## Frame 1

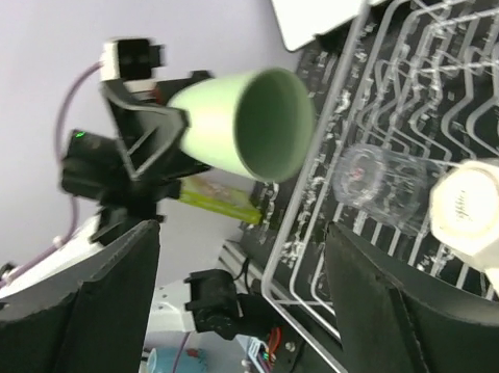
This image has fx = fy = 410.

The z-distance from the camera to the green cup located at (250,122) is 32.4 centimetres.
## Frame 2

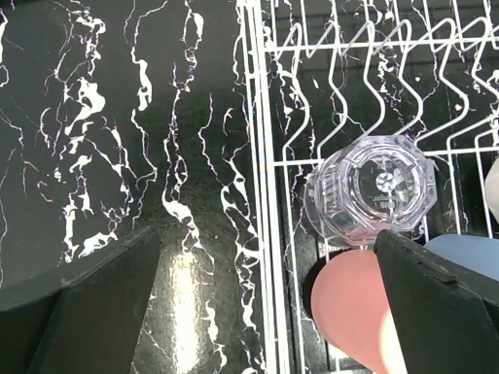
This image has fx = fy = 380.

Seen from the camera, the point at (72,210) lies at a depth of 36.0 centimetres.
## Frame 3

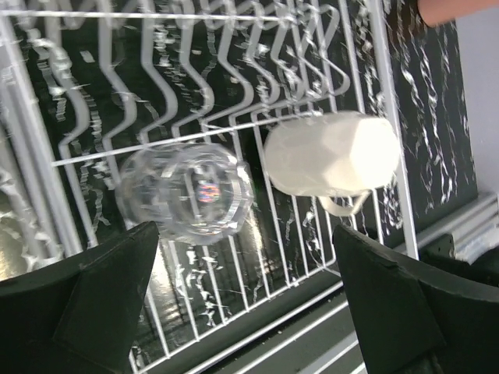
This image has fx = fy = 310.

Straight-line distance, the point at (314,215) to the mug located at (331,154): 15.6 centimetres.
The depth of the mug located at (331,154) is 25.0 centimetres.
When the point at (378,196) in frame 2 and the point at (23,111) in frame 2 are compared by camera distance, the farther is the point at (23,111) in frame 2.
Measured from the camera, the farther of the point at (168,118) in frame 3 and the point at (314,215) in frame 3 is the point at (314,215) in frame 3.
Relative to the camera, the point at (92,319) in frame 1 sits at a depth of 8.3 centimetres.
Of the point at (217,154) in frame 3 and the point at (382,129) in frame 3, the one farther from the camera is the point at (382,129) in frame 3.
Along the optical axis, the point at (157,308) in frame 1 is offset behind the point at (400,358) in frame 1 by 51.5 centimetres.
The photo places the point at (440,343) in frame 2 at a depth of 9.4 centimetres.
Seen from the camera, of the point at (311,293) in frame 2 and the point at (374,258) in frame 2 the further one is the point at (311,293) in frame 2.
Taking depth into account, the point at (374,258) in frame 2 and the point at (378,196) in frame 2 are 4.5 centimetres apart.
